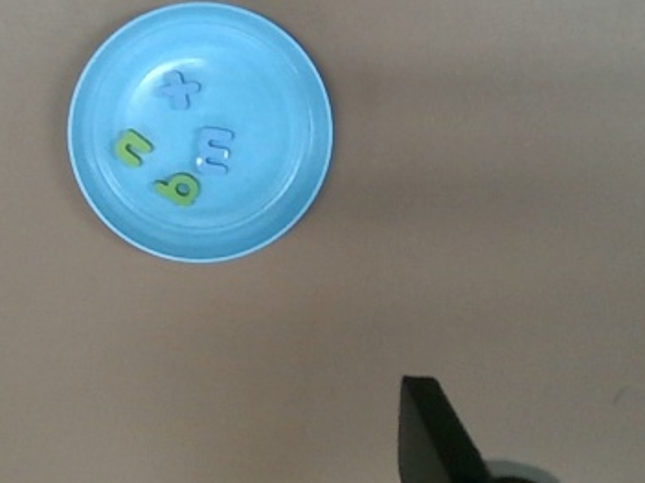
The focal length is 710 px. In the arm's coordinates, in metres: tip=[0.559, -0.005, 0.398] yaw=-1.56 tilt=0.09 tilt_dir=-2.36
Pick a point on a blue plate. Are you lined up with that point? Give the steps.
Blue plate: pixel (201, 129)
Going straight down, the gripper lands at: (189, 150)
Gap right in the picture ≈ 0.009 m
Gap up in the picture ≈ 0.016 m
Picture right, in the arm's axes = (cos(yaw), sin(yaw)) = (cos(-1.56), sin(-1.56)) = (0.011, -1.000)
Picture up, in the arm's axes = (-sin(yaw), cos(yaw)) = (1.000, 0.011)
Move = gap right × picture right + gap up × picture up = 0.009 × (0.011, -1.000) + 0.016 × (1.000, 0.011) = (0.016, -0.009) m
New position = tip + move = (0.559, -0.005) + (0.016, -0.009) = (0.575, -0.014) m
Length of the move = √(0.016² + (-0.009)²) = 0.018 m
Lined up (within 0.02 m)? 0.018 < 0.02, so yes
